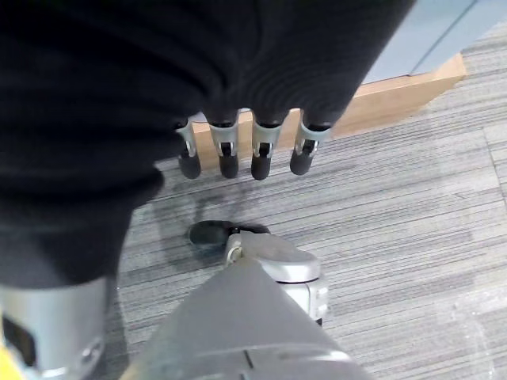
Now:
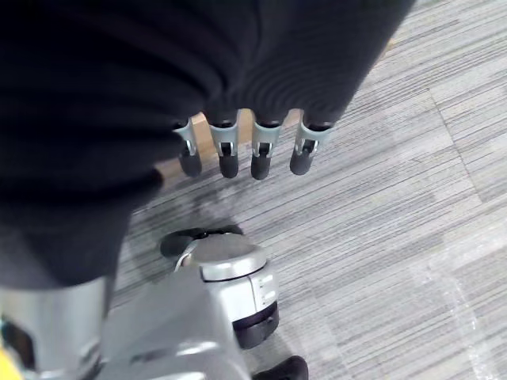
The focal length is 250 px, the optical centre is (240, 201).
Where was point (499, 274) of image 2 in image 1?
out of view
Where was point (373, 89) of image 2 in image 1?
[427, 117]
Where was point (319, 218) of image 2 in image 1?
[351, 235]
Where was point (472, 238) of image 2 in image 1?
[503, 285]
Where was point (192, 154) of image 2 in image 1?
on the gripper
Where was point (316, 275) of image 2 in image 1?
[338, 293]
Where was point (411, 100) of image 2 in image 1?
[464, 135]
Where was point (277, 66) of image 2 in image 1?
on the gripper
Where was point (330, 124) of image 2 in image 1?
on the gripper
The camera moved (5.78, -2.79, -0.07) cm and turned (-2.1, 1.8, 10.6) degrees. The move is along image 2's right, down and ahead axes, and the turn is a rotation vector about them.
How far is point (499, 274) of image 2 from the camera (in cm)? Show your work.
Match in image 1: out of view, so can't triangulate
Estimated depth ≈ 55.8 cm
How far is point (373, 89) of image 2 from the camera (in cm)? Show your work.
Match in image 1: (427, 117)
Lens distortion: small
Without the rotation = (427, 117) rotated by (2.1, -1.8, -10.6) degrees = (399, 76)
Disparity in x = 399 − 373 = 26 px
Pixels from centre = 399 − 240 = 159 px
Depth = (focal length × move right − pixels from centre × move ahead) / disparity = (250 × 5.78 − 159 × (-0.07)) / 26 = (1445 − (-11.13)) / 26 = 1456.13 / 26 = 56.0 cm
